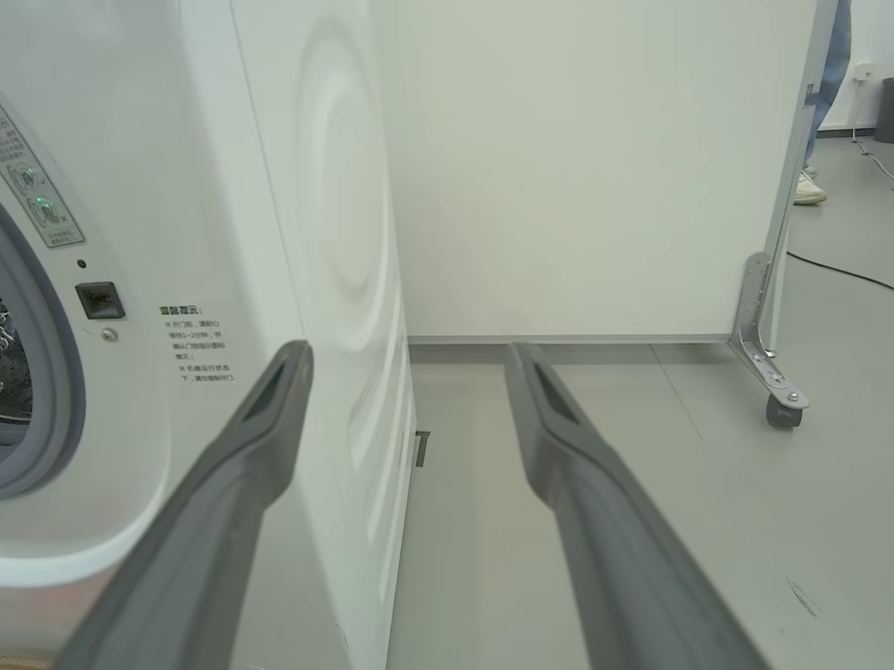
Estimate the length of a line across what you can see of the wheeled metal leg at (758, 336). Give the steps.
Real size ≈ 23.9 cm
Edges: (743, 278), (783, 426)
Size in the image = √((783 - 743)² + (426 - 278)²) = 153 px
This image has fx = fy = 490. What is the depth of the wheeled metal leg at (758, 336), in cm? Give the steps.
Depth = focal length · real size / size in the image = 490 · 23.9 / 153 = 76.5 cm
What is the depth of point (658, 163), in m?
0.725
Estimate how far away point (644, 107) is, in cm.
69.1
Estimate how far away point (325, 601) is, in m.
0.329
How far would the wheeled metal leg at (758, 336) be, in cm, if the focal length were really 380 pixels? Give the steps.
Depth = focal length · real size / size in the image = 380 · 23.9 / 153 = 59.4 cm
